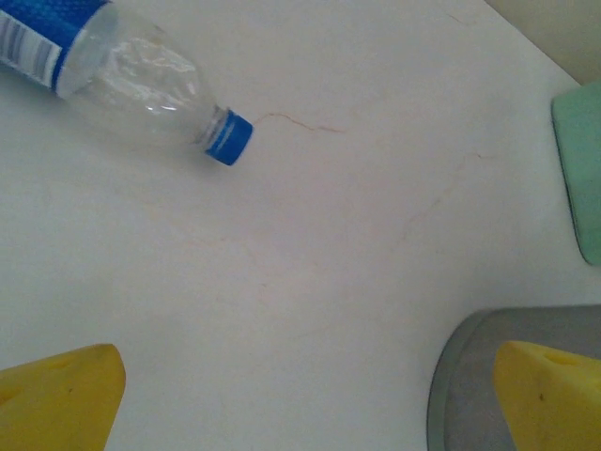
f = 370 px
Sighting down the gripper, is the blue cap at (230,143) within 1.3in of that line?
no
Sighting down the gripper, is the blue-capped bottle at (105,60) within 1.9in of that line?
no
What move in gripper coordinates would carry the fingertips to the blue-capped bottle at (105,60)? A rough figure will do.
left by 10cm, up by 7cm and forward by 13cm
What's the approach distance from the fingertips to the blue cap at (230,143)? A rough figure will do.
15cm
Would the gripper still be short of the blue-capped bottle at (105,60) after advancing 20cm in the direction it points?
no
